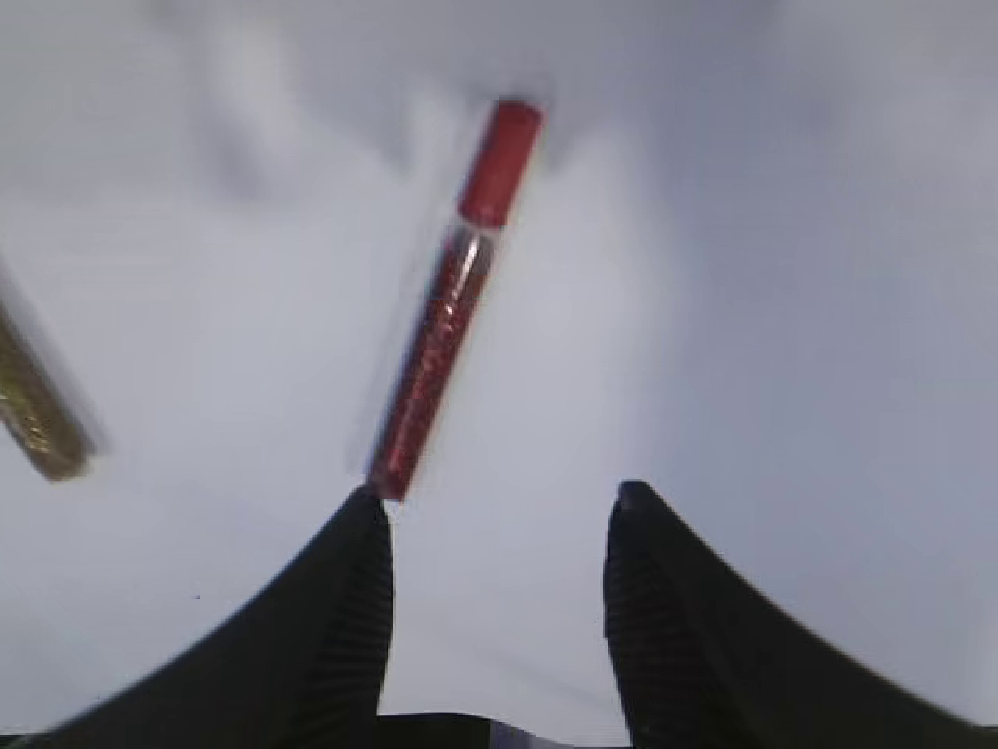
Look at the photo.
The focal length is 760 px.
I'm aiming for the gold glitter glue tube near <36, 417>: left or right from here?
left

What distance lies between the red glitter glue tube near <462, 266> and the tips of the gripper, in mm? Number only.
101

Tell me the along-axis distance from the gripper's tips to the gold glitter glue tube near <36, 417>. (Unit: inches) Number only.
4.1

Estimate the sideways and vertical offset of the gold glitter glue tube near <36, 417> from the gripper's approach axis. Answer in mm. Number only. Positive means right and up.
[-135, -42]

